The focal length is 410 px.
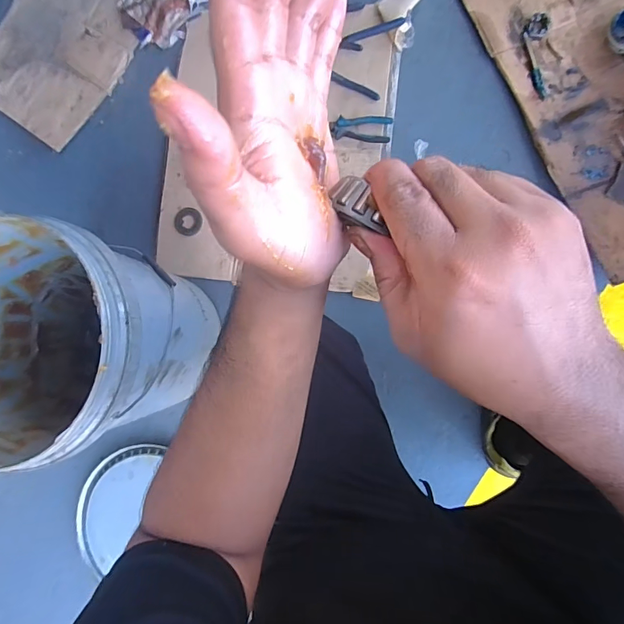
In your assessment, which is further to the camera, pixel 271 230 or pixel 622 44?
pixel 622 44

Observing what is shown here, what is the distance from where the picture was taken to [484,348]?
0.166 m

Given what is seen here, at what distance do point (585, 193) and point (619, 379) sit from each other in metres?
0.692

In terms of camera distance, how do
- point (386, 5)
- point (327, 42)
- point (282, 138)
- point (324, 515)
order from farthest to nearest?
point (386, 5), point (324, 515), point (327, 42), point (282, 138)

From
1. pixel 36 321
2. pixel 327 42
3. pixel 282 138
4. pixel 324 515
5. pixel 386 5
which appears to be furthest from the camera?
pixel 386 5

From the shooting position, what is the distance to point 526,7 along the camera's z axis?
0.787 meters

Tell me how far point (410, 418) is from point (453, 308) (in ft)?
2.129

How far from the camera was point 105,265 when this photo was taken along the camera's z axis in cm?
50.2

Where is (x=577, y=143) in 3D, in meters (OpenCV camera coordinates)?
(0.478, -0.304, 0.746)

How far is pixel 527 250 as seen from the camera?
155 millimetres

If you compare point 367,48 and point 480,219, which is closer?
point 480,219

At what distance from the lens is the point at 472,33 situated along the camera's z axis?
31.58 inches

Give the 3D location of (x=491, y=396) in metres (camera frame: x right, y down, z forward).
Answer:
(0.079, 0.037, 0.183)

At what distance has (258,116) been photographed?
17.1 centimetres

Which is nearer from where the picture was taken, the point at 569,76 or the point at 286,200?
the point at 286,200

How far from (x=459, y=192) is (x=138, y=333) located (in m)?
0.440

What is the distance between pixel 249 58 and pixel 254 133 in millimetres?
29

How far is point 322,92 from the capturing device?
225mm

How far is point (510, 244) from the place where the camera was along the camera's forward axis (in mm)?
153

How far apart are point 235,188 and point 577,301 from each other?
141 mm

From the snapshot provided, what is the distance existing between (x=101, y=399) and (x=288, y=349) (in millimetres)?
345

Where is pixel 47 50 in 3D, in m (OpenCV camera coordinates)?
(-0.640, -0.634, 1.003)

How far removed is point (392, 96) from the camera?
0.825m
